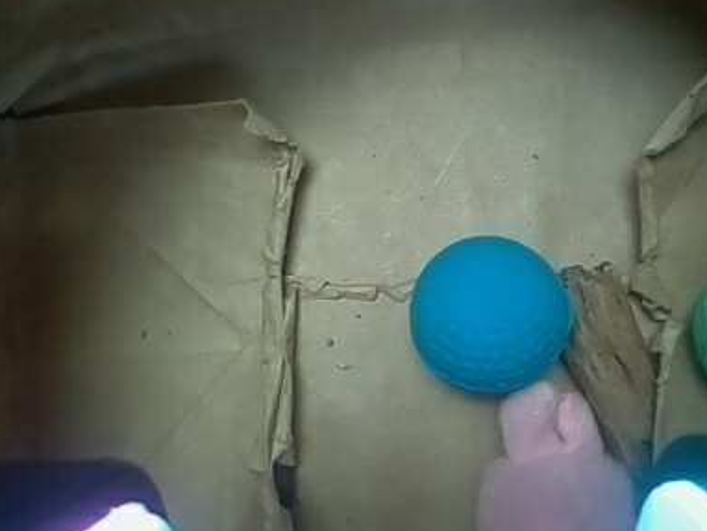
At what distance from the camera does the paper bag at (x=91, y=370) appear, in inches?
About 7.4 inches.
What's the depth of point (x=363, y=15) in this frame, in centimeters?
About 17.9 centimeters.
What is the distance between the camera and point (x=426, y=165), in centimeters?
About 18.1 centimeters.
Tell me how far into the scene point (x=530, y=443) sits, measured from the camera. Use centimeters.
About 15.6 centimeters.
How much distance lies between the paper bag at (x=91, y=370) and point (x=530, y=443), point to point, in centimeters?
About 13.2 centimeters.
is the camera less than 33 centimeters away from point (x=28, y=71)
Yes.
